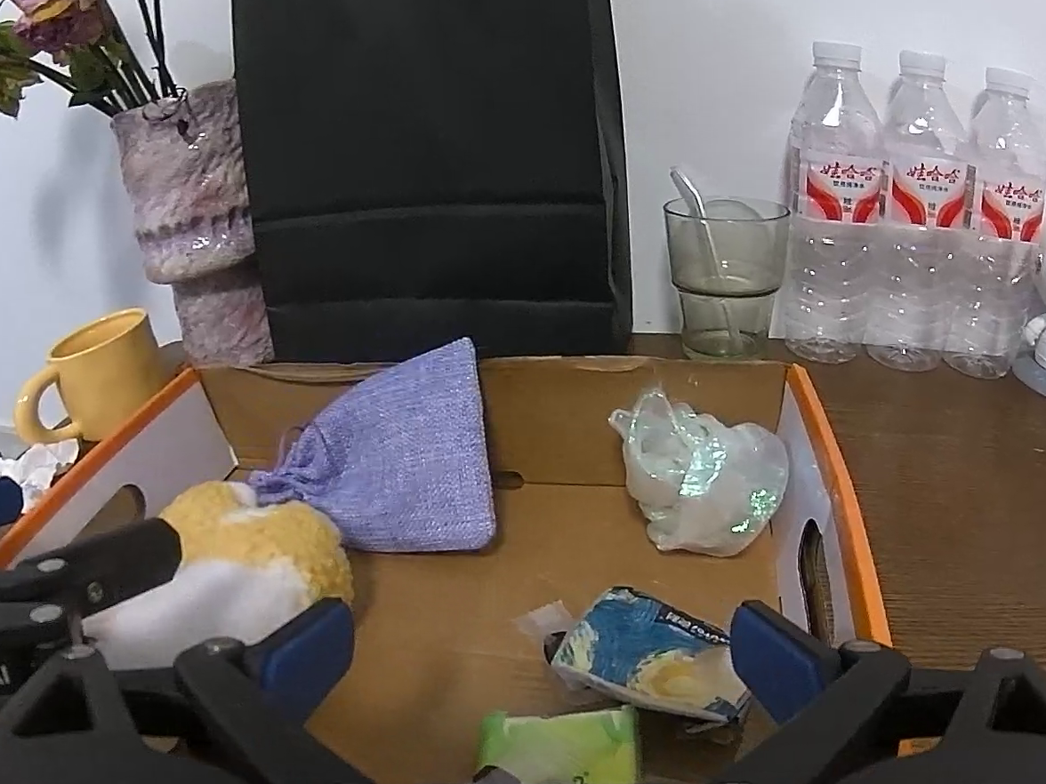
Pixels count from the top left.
[request] If the purple pouch were picked up and set down right beside the green pack, would it have moved mostly toward the camera or away from the camera?
[reply] Toward the camera
[request] If this image had been mistakenly mirrored left-to-right, on which side of the blue-and-yellow packet at (648,656) would the purple pouch appear, left or right?
[reply] Right
[request] If the image were flipped left-to-right, on which side of the purple pouch would the green pack be, left or right?
[reply] Left
[request] Discarding the one that sits lower in the picture, which of the purple pouch or the green pack is kept?
[reply] The purple pouch
